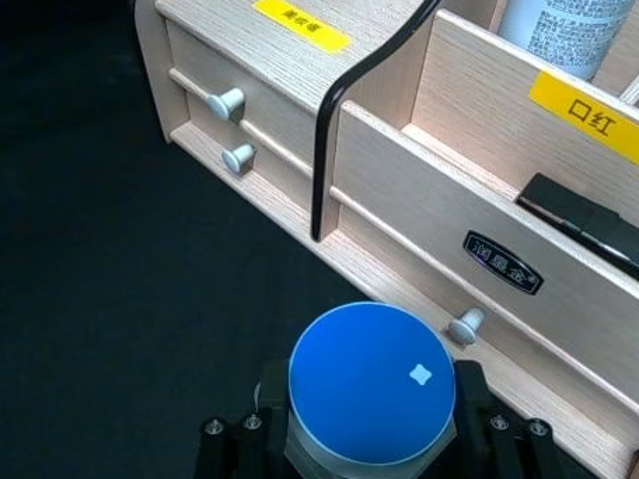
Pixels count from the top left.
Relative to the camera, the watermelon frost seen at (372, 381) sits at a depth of 17.6 centimeters.
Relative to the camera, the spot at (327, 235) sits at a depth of 26.6 centimeters.
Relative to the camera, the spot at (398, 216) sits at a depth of 21.6 centimeters.
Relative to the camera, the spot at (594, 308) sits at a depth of 17.1 centimeters.
